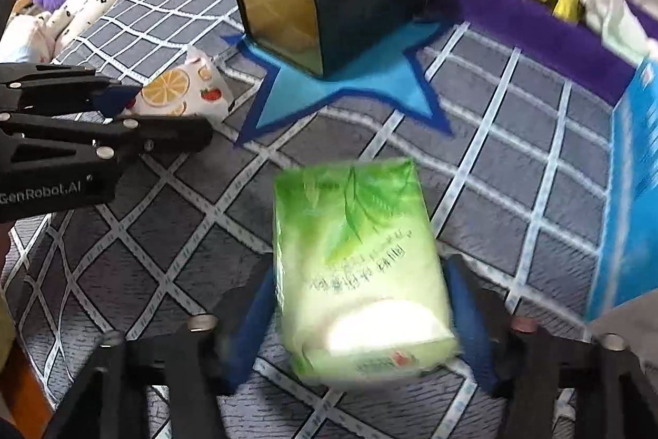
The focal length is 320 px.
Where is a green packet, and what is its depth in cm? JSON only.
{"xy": [362, 300], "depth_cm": 9.6}
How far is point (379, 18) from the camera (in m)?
0.186
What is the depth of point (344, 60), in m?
0.185
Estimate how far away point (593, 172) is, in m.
0.152
